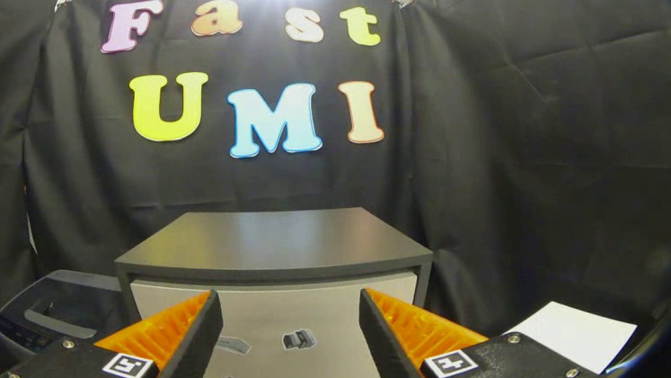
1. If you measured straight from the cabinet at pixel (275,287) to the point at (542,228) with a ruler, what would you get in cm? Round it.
86
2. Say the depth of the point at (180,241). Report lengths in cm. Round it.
35
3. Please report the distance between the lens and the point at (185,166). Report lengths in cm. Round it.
97
